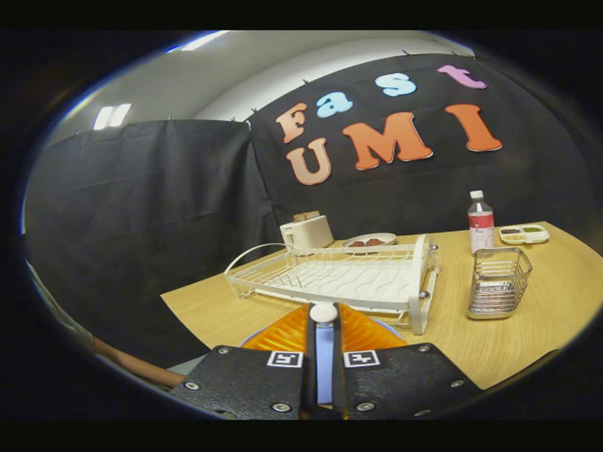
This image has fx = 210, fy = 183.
How far away from the viewer does the spot at pixel (x=235, y=100) sit?
54.8 inches.
Report the depth value at the spot at pixel (x=207, y=191).
42.7 inches.
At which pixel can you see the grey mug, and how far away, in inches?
Can't see any grey mug.
Find a bottle and give the pixel.
(x=481, y=221)
What's the range from the camera to the white dish rack at (x=344, y=279)?
18.6 inches.
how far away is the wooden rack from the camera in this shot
No wooden rack visible.
